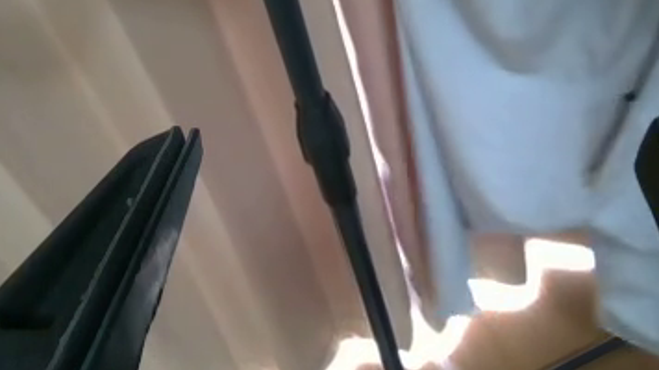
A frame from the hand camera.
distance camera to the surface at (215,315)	91.3cm.
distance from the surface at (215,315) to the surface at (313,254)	17.0cm.
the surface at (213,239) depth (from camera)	82.2cm.
